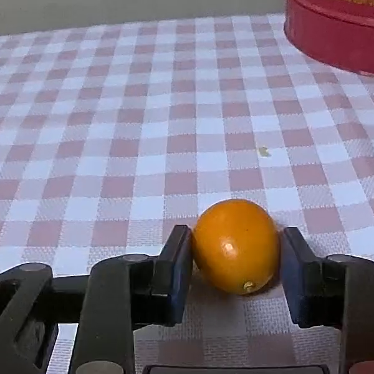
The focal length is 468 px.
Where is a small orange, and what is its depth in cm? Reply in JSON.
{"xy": [236, 246], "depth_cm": 14.0}
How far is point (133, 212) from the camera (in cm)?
19.8
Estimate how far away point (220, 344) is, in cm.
14.4
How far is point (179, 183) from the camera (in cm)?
21.3
